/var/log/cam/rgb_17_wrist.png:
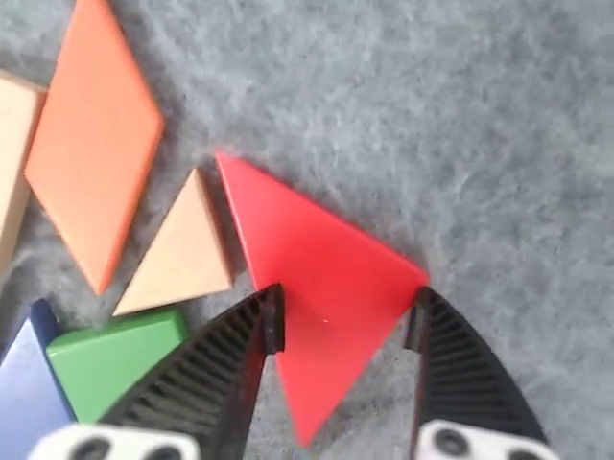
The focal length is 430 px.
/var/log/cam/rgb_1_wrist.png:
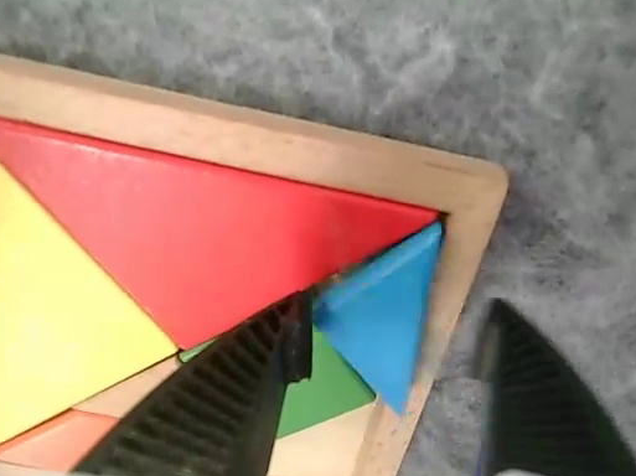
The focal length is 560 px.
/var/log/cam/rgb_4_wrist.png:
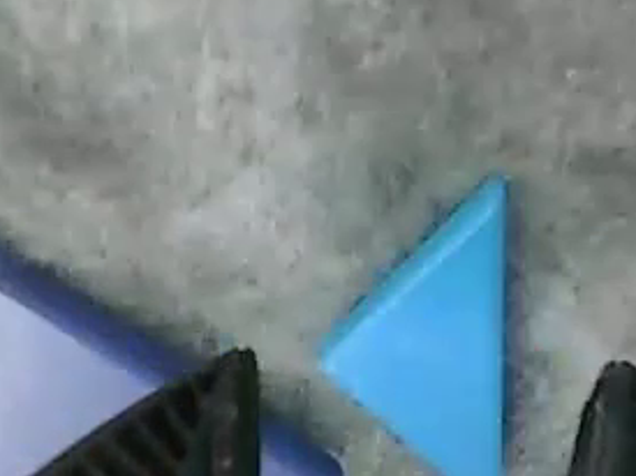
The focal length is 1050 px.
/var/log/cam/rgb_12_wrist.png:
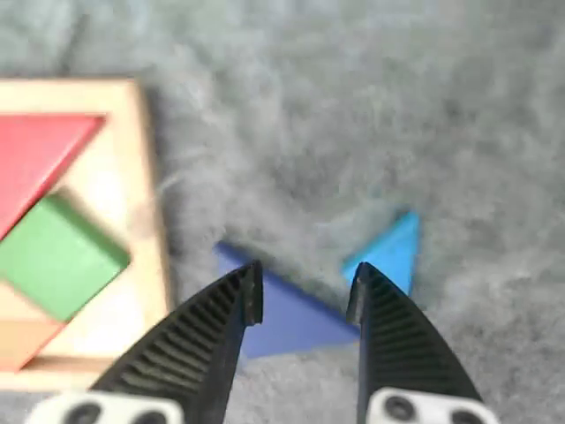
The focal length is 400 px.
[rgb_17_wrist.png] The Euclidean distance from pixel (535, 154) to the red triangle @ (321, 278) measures 7.0 cm.
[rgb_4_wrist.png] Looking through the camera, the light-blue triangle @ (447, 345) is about 14.0 cm away.
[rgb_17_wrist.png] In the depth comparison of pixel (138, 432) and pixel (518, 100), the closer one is pixel (138, 432).
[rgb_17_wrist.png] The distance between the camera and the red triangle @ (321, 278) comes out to 12.0 cm.
